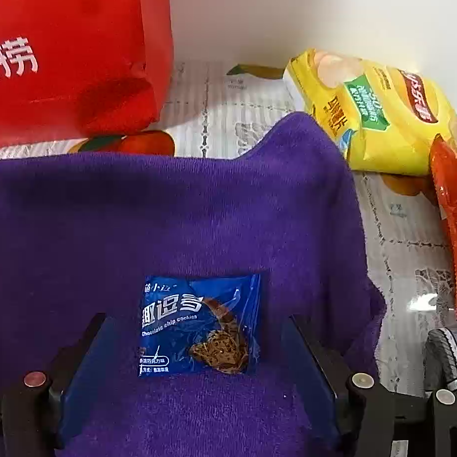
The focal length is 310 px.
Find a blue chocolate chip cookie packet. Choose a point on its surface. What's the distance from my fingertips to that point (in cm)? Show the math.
Where the fingertips would meet: pixel (201, 324), depth ≈ 12.9 cm
Blue chocolate chip cookie packet: pixel (199, 324), depth ≈ 13.9 cm
Ahead = object depth - fingertip depth = 13.9 - 12.9 = 1.0 cm
Right of the fingertips ≈ -0.1 cm
Down from the fingertips ≈ 0.3 cm
Total distance = √(ahead² + right² + down²) = √(1.0² + (-0.1)² + 0.3²) = 1.0 cm
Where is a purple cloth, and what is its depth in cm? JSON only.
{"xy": [18, 250], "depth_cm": 16.7}
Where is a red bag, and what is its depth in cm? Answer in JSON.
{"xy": [7, 22], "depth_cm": 10.6}
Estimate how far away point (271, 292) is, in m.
0.156
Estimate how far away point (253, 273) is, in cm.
16.1
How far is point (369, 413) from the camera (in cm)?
5.8
